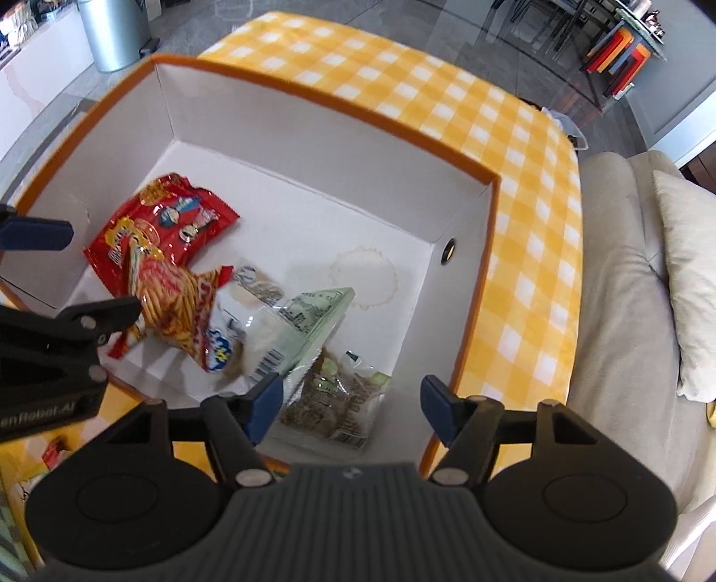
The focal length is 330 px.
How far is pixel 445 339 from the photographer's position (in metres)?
0.191

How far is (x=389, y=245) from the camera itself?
0.955 ft

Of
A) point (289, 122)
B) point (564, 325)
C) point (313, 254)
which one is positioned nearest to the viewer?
point (289, 122)

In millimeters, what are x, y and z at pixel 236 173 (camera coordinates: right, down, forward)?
(-108, -118, 281)

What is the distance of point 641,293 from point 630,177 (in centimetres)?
30.2

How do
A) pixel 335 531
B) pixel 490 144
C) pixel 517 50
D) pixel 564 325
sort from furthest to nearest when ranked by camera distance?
pixel 517 50 → pixel 490 144 → pixel 564 325 → pixel 335 531

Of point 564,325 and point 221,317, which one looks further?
point 564,325

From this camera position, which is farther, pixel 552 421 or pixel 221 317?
pixel 221 317

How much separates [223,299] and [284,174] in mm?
144

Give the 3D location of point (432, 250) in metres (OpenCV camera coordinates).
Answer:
(0.070, -0.046, 0.296)

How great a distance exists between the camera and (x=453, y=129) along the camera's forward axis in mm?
360

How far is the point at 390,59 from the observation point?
15.07 inches

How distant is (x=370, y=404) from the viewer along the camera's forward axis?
0.226m

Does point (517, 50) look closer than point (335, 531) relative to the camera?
No

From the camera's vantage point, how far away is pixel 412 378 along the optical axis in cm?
21.4

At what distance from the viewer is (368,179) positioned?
25.1 cm

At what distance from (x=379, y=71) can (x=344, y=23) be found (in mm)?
1114

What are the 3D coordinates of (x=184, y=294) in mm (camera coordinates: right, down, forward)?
(-110, -5, 198)

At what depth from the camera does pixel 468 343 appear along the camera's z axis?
0.160 m

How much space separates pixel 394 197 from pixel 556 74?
2.086 meters

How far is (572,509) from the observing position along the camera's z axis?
4.2 centimetres

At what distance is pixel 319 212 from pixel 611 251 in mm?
514

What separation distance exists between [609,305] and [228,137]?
56.6 centimetres
